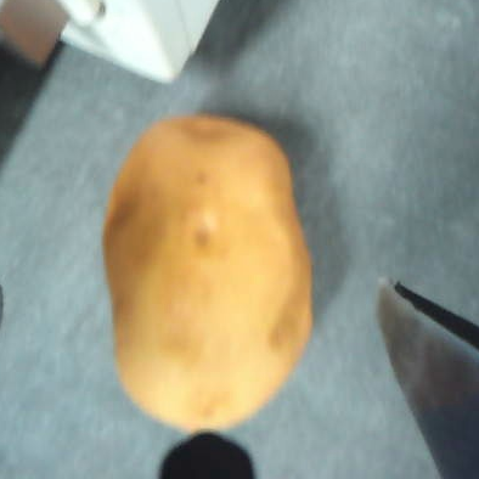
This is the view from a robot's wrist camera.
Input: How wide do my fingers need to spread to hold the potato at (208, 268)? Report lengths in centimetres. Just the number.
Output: 5.8
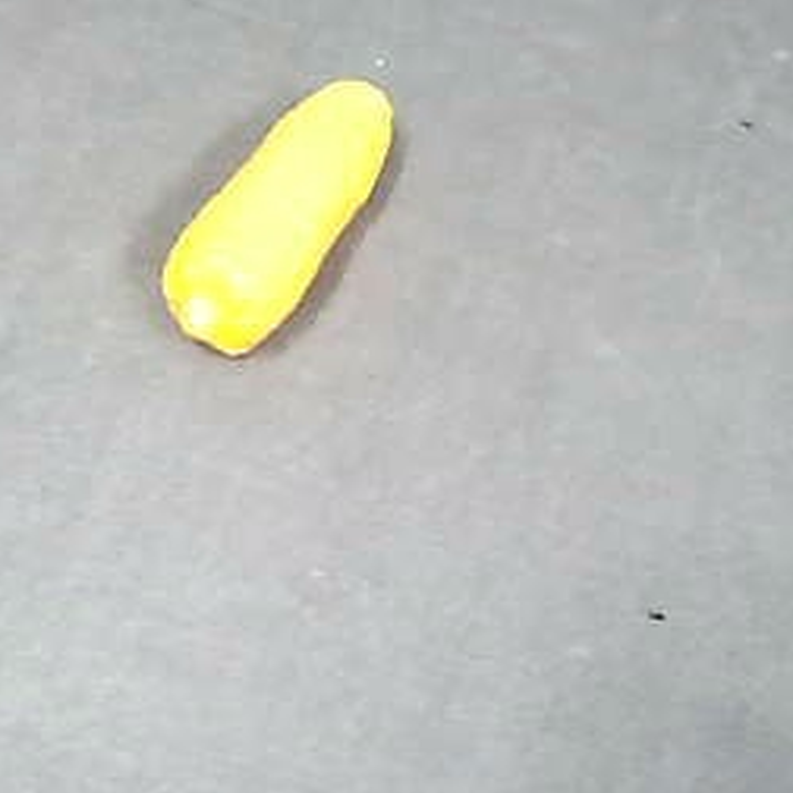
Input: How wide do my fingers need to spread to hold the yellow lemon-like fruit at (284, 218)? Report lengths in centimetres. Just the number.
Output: 4.3
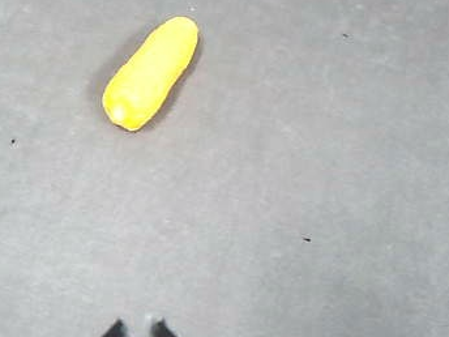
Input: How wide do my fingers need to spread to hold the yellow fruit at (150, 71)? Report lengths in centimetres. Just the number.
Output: 4.3
